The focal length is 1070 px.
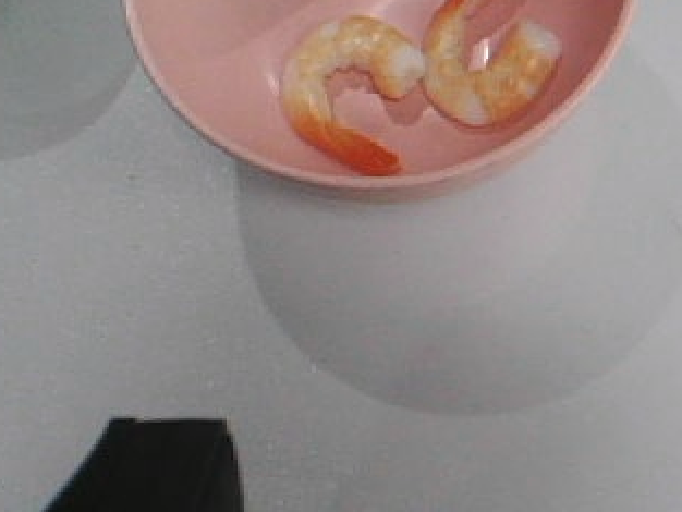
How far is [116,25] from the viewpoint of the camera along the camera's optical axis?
349 millimetres

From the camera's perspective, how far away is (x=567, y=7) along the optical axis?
0.301 meters

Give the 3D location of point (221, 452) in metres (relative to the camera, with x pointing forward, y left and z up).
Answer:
(0.109, 0.012, -0.019)

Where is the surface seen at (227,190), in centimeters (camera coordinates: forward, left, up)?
(32.6, 3.4, 2.0)

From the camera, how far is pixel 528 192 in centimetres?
31.3

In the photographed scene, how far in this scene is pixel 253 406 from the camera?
0.998ft

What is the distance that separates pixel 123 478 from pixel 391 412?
0.199m

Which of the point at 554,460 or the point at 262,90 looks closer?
the point at 554,460

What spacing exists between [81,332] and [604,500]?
0.154m

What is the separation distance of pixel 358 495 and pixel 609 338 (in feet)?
0.266

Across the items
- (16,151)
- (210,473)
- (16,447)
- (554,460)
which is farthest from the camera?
(16,151)

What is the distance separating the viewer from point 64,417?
0.310 m

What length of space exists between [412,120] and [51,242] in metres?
0.112

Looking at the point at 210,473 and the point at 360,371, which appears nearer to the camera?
the point at 210,473

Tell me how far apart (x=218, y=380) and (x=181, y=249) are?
4.1 centimetres

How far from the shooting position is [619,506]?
0.927ft

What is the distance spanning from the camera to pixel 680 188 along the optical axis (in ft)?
1.007

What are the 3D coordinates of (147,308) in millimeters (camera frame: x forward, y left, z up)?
(317, 55, -15)

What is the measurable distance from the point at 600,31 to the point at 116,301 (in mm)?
157

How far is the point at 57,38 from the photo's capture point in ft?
1.146

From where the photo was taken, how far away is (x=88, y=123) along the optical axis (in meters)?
0.339

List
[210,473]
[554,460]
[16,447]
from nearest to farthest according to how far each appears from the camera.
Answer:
[210,473]
[554,460]
[16,447]

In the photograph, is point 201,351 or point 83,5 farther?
point 83,5
